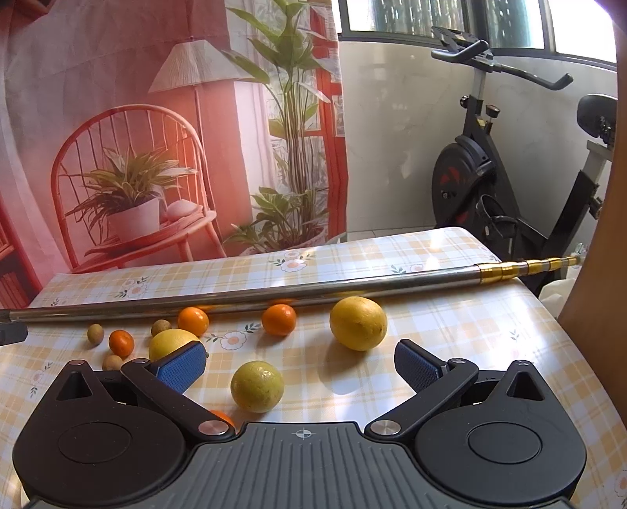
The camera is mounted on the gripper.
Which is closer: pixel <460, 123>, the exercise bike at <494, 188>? exercise bike at <494, 188>
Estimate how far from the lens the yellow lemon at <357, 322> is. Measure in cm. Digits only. 27.5
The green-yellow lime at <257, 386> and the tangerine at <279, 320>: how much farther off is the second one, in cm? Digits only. 8.7
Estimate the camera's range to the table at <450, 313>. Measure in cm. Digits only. 32.6
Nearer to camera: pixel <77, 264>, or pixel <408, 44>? pixel <77, 264>
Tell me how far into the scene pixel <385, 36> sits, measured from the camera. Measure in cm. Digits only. 101.7
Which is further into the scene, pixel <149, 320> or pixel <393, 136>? pixel <393, 136>
